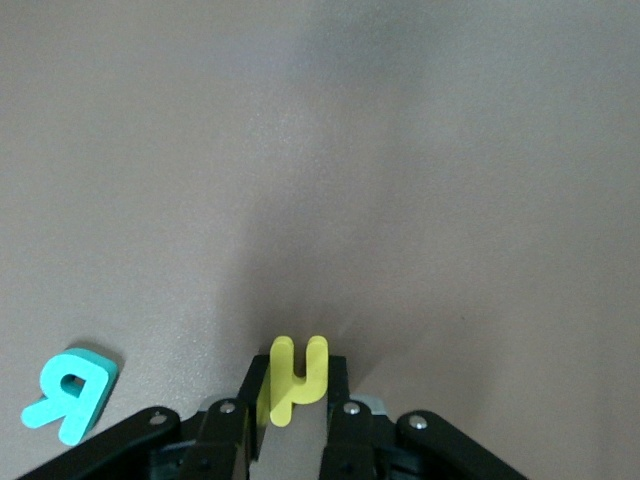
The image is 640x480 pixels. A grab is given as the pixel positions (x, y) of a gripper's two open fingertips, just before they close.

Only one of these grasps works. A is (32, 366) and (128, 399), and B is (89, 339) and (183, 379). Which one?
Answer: A

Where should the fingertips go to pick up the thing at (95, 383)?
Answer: [[22, 364], [129, 416]]

